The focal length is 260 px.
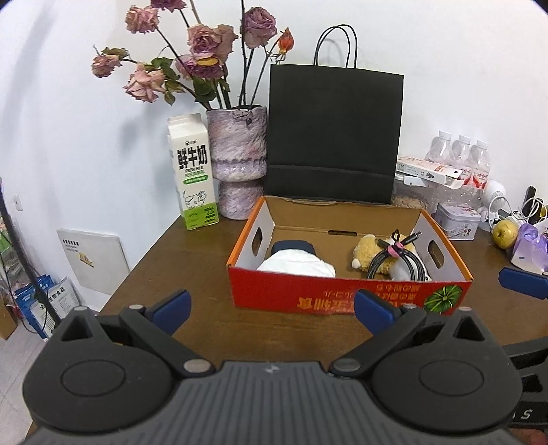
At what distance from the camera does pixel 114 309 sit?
314 mm

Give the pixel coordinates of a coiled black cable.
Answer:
(390, 258)

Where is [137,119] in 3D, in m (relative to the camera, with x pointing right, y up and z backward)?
(-0.371, 0.295, -0.583)

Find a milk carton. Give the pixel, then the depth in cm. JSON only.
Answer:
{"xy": [194, 175], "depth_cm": 47.3}

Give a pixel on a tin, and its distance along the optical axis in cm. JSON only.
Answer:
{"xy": [457, 221], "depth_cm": 45.1}

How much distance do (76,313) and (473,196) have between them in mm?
728

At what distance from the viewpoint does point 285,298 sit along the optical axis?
0.308m

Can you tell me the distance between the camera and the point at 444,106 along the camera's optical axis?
0.460 meters

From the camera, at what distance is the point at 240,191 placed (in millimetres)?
525

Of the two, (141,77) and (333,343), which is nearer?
(333,343)

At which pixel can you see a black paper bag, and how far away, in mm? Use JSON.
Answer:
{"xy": [334, 137], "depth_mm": 445}

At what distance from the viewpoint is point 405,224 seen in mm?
468

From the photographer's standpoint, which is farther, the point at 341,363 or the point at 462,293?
the point at 462,293

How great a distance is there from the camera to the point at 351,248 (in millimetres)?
456

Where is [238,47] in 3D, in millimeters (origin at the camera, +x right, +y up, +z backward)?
(-77, 407, -470)

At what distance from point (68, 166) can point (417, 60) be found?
1109 mm

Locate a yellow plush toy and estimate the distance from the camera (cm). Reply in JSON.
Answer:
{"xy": [368, 255], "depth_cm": 36.7}

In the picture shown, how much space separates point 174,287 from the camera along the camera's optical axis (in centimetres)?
36.8

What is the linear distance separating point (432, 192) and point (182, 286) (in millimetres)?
517

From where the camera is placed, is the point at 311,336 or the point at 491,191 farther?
the point at 491,191

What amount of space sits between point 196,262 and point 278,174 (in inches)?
9.01

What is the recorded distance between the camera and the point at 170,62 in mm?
403

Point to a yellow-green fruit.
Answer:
(505, 233)
